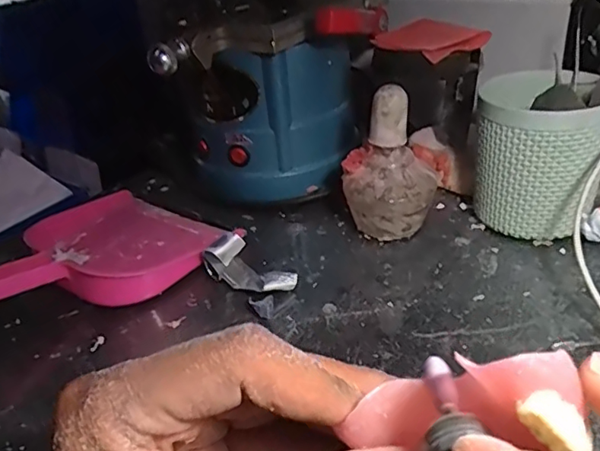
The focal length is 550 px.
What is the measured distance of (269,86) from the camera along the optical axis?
0.462 m

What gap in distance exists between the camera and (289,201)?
51.5 centimetres

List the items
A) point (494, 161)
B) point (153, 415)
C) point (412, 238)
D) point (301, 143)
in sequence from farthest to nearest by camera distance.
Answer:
point (301, 143), point (412, 238), point (494, 161), point (153, 415)

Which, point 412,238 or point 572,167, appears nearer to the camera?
point 572,167

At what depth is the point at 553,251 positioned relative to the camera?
0.426m

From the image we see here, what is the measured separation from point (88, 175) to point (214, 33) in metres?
0.311

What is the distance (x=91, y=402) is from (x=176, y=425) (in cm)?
2.3

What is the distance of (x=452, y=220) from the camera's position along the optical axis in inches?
18.82

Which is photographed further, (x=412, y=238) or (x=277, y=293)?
(x=412, y=238)

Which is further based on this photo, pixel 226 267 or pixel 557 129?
pixel 226 267

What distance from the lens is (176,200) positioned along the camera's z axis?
0.568m

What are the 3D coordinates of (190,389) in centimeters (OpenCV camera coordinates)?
(-2.8, 4.2, 13.7)

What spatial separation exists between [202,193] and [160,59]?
162 mm

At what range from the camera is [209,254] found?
430 millimetres

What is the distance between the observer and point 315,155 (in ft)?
1.699

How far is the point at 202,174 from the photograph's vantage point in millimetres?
549

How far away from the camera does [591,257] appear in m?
0.420

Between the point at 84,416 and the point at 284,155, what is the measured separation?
0.381 metres

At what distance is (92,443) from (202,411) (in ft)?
0.095

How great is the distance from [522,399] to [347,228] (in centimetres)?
36.6

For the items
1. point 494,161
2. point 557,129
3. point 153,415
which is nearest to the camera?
point 153,415

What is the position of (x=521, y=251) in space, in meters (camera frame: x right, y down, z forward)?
(0.171, 0.020, 0.431)

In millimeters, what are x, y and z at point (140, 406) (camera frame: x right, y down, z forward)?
(-41, 46, 137)
